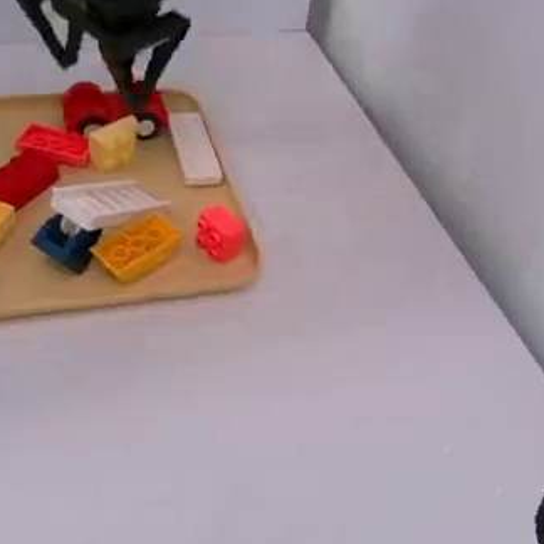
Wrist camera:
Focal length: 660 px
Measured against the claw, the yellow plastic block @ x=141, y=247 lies left.
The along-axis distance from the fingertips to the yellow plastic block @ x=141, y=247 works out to 37 cm.
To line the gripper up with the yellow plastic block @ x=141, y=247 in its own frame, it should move 7 cm left and 13 cm down.
